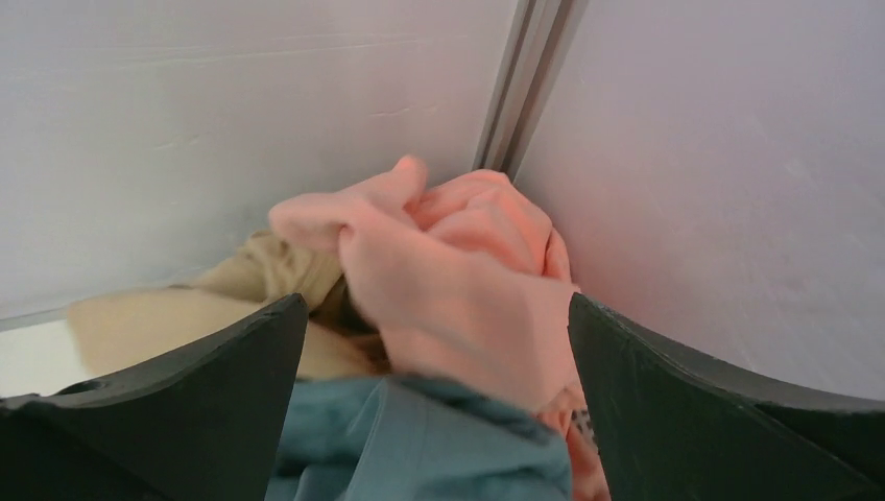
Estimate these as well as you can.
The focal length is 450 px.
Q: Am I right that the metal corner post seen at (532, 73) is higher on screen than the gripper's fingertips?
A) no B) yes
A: B
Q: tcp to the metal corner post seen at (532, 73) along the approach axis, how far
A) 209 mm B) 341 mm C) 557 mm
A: A
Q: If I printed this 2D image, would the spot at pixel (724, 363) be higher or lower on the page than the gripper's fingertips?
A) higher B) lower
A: B
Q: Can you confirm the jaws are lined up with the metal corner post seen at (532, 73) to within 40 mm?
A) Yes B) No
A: B
